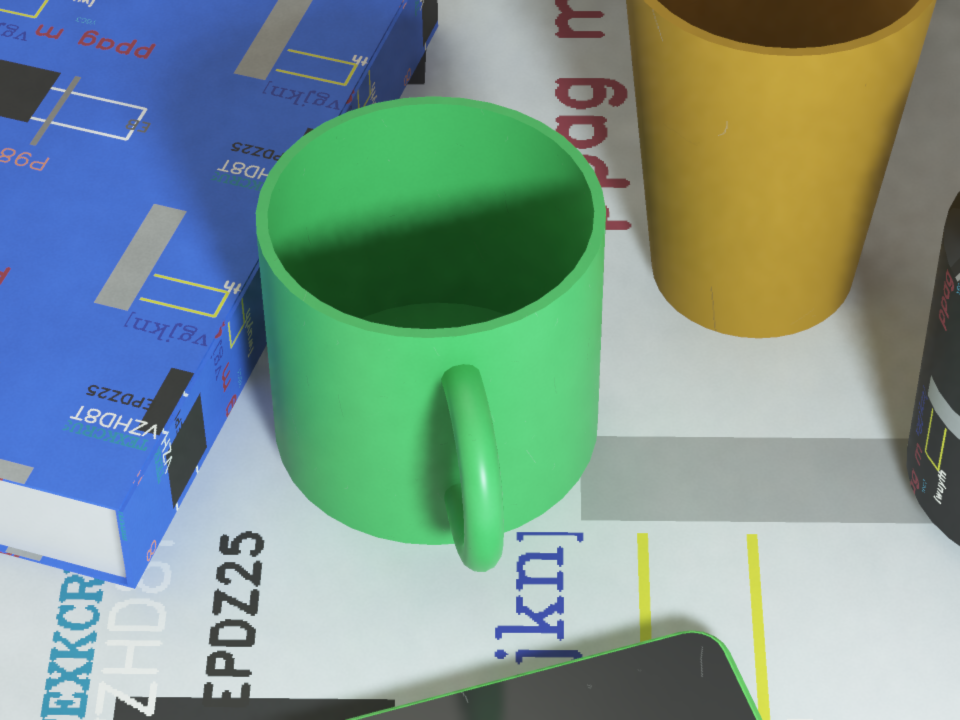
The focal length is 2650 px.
Q: What is the depth value of pixel x=153, y=441 (mm)? Roughly is fine.
A: about 683 millimetres
Q: distance pixel x=153, y=441 and the mug at x=433, y=258
(in mm) Roughly is fine.
A: about 106 millimetres
Q: From the viewpoint of this shot, is pixel x=123, y=65 under 1600 millimetres away? (yes/no)
A: yes
Q: between pixel x=751, y=660 and pixel x=403, y=18 which is further from camera
A: pixel x=403, y=18
Q: Report the depth value at the mug at x=433, y=258. (in mm) Roughly is fine.
A: about 743 millimetres
Q: Which has the lower depth value, pixel x=246, y=597 or pixel x=911, y=128?
A: pixel x=246, y=597
